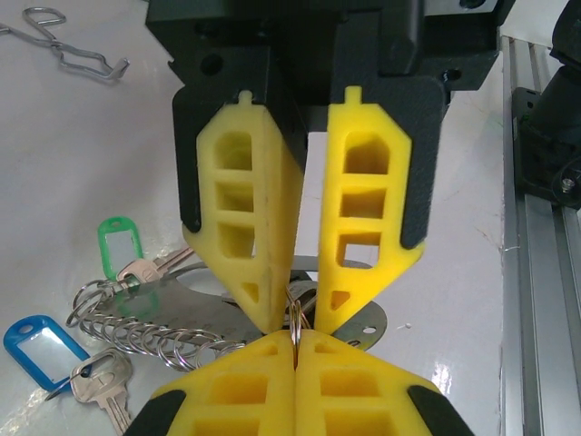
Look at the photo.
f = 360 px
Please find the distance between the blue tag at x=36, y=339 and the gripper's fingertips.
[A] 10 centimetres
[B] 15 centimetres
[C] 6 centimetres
[B]
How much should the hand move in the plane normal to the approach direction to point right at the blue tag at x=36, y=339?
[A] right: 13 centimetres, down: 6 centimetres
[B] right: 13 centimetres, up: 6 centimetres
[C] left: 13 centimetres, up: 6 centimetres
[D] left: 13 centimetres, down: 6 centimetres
[D]
